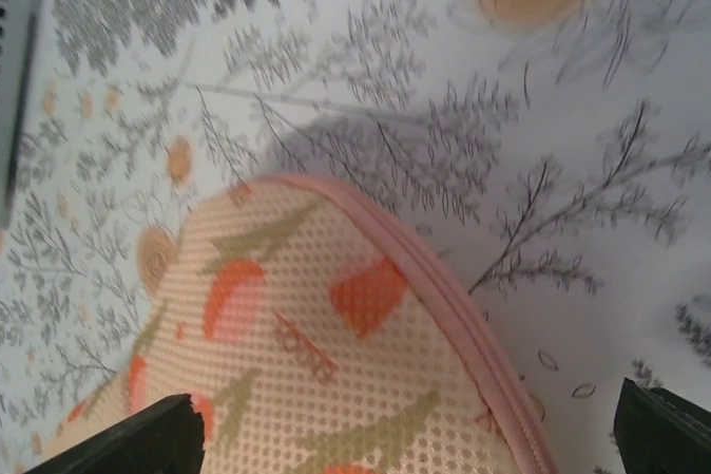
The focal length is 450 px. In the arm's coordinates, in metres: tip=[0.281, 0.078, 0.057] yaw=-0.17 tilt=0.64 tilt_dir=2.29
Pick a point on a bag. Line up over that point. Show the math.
Bag: pixel (319, 335)
Where the gripper would land: (425, 413)
Error right in the image: about -0.029 m
Error up in the image: about 0.014 m
Image right, in the arm's axes = (cos(yaw), sin(yaw)) = (cos(-0.17), sin(-0.17)) = (0.986, -0.169)
Image up, in the arm's axes = (-sin(yaw), cos(yaw)) = (0.169, 0.986)
Move = error right * image right + error up * image up = -0.029 * (0.986, -0.169) + 0.014 * (0.169, 0.986) = (-0.026, 0.019) m
Goal = tip + move = (0.281, 0.078) + (-0.026, 0.019) = (0.255, 0.097) m
Distance to move = sqrt((-0.026)^2 + 0.019^2) = 0.032 m
Lined up to begin with (within 0.02 m)? 0.032 >= 0.02, so no
